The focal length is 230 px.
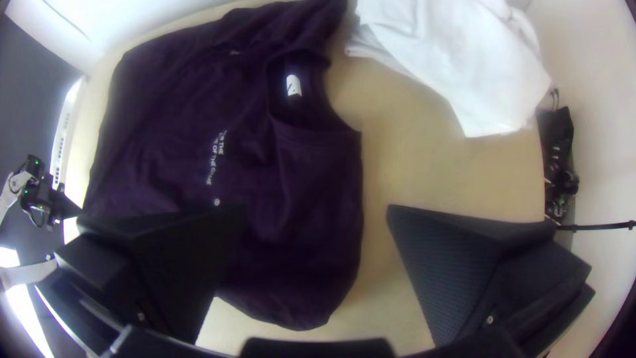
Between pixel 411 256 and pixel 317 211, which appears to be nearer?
pixel 411 256

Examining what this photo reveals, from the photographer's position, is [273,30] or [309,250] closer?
[309,250]

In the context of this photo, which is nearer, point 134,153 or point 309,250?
point 309,250

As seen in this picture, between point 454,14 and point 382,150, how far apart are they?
20.7 centimetres

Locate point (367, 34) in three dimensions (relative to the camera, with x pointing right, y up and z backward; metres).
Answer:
(0.066, 0.160, -0.275)

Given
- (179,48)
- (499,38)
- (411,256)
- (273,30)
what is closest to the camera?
(411,256)

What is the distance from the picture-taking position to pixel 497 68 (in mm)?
192

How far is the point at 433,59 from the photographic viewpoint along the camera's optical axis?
9.06 inches

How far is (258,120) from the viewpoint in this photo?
0.282 m

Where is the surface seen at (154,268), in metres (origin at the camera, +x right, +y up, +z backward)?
(-0.046, -0.033, -0.045)

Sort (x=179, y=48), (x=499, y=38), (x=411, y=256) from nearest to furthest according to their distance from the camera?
(x=411, y=256), (x=499, y=38), (x=179, y=48)

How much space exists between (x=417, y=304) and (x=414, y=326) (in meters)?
0.034

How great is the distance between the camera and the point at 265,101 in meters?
0.280

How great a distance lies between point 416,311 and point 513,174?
8.84 inches

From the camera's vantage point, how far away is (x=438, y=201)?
0.241 meters

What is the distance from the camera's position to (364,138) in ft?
0.896

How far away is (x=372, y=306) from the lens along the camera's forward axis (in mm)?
223

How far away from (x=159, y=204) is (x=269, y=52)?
26.8 cm

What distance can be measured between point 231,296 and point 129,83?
1.675 ft

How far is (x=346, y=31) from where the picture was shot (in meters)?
0.316

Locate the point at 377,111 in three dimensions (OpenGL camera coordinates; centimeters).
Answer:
(7.5, 5.2, -27.9)

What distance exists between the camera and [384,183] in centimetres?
25.7
